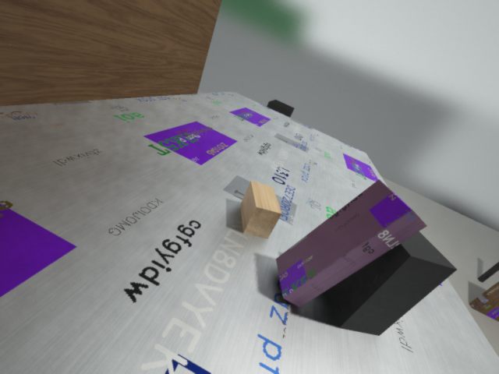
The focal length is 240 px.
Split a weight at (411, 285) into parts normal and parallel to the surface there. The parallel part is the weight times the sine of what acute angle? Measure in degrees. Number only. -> 90
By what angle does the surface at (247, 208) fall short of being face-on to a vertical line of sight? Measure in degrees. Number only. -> 90
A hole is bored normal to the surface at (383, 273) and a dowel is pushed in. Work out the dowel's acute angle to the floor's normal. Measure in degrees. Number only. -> 90
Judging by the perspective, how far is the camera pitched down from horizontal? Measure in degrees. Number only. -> 27
